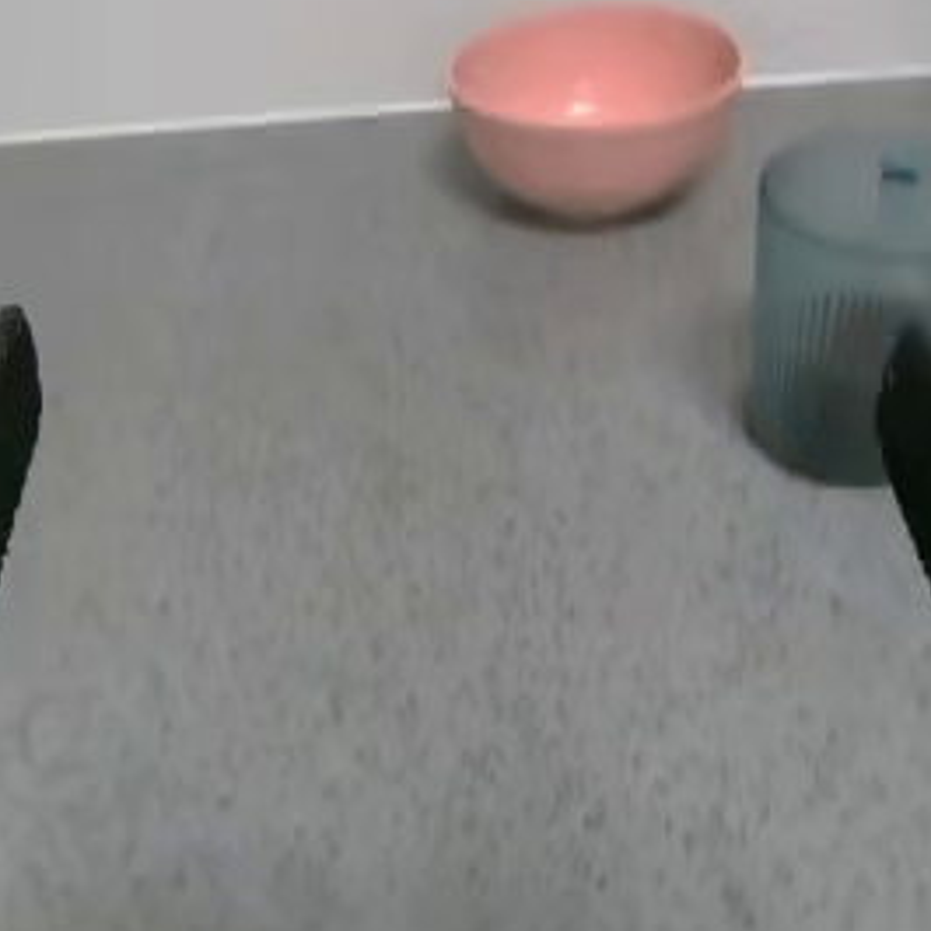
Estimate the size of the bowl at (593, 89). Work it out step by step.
Real size ~ 13.9 cm
Edge pixels: (468, 138), (739, 83)
Size in the image = sqrt((739 - 468)**2 + (138 - 83)**2) = 277 px
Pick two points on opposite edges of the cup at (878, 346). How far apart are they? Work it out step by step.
Real size ~ 12.8 cm
Edge pixels: (865, 483), (899, 138)
Size in the image = sqrt((899 - 865)**2 + (483 - 138)**2) = 347 px
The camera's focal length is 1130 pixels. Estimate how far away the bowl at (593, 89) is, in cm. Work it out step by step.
Distance from the camera = focal length * real size / size in the image = 1130 * 13.9 / 277 = 56.7 cm
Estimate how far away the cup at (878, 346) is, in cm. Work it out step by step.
Distance from the camera = focal length * real size / size in the image = 1130 * 12.8 / 347 = 41.7 cm
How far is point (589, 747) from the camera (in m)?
0.352
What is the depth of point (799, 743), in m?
0.346
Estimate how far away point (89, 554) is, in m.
0.440
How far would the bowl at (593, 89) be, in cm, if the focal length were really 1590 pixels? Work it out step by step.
Distance from the camera = focal length * real size / size in the image = 1590 * 13.9 / 277 = 79.8 cm
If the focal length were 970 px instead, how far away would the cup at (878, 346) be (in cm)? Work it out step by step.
Distance from the camera = focal length * real size / size in the image = 970 * 12.8 / 347 = 35.8 cm
